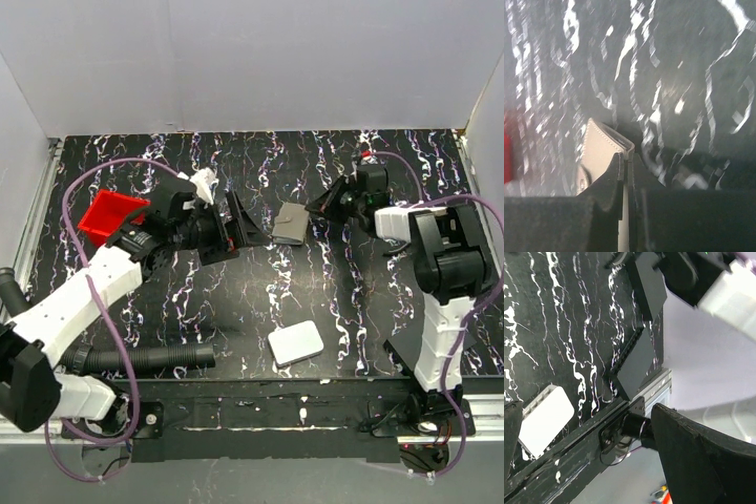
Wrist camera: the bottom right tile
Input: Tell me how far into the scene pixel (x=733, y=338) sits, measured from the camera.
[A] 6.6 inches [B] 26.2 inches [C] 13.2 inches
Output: B
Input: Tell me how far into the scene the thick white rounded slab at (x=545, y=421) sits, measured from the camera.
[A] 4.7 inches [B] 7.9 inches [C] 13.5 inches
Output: C
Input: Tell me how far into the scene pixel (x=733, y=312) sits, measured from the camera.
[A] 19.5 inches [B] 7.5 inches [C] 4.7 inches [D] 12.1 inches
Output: D
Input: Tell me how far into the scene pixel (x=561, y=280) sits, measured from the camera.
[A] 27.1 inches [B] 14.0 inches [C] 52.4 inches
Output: B
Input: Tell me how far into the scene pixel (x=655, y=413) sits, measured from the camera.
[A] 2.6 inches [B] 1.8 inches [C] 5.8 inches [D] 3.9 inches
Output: C
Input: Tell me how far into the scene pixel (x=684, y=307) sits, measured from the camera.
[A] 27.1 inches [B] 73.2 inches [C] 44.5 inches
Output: A
